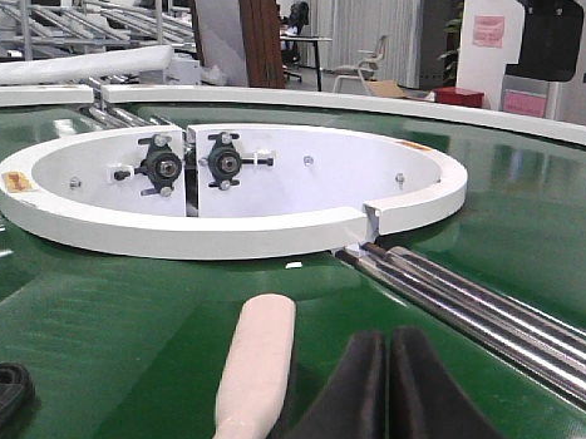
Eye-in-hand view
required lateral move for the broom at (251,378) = left
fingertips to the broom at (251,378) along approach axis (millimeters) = 188
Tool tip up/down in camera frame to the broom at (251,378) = down
